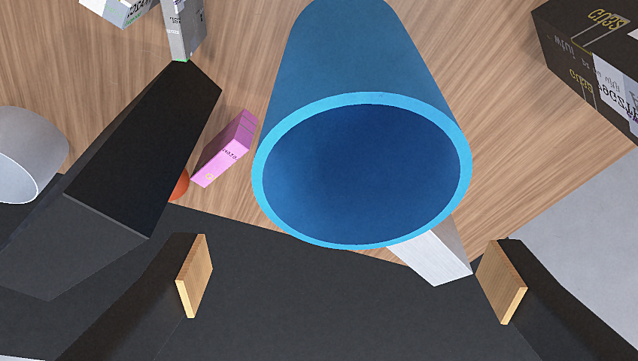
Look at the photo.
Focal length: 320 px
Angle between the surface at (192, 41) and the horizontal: 90 deg
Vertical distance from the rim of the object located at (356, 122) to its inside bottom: 15 cm
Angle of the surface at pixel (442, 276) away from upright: 90 deg
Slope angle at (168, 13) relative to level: 1 deg
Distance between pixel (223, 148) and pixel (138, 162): 9 cm
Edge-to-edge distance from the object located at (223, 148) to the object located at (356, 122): 5 cm
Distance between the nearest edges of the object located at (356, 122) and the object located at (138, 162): 6 cm
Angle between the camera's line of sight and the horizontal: 46 deg
